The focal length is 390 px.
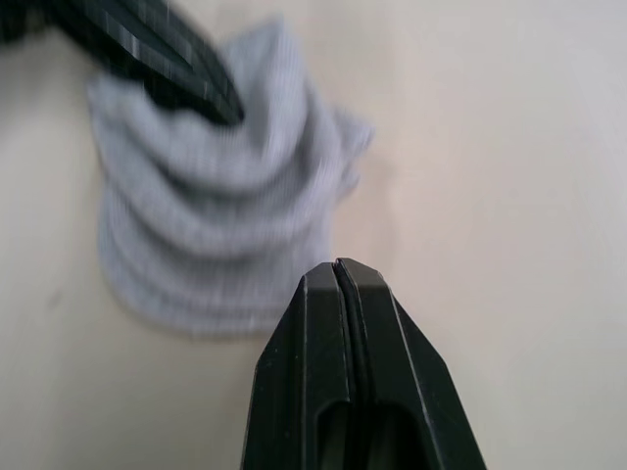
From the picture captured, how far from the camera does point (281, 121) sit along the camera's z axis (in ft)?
0.392

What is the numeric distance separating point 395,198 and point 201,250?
0.202 ft

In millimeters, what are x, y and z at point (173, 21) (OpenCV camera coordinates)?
(-46, -69, 124)

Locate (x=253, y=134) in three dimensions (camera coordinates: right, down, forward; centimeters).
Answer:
(-1.9, -3.1, 12.1)

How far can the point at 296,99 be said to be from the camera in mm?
125

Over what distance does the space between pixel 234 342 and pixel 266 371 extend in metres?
0.041

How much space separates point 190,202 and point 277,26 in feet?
0.258

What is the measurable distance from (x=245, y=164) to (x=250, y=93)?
3.2cm

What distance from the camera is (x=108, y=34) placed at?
4.63 inches

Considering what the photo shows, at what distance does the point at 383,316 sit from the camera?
66 millimetres

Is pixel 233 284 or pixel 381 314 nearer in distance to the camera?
pixel 381 314

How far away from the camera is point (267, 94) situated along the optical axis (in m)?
0.124

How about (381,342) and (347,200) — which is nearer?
(381,342)

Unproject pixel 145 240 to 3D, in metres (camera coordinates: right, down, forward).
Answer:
(-0.048, 0.002, 0.110)

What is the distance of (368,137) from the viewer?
0.127 m

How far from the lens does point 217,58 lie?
0.128 m

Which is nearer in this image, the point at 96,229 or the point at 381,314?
the point at 381,314

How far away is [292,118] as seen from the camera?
12.2 cm

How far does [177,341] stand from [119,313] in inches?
0.75

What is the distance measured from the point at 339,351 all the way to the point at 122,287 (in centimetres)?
7.4

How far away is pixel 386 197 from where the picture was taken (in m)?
0.122
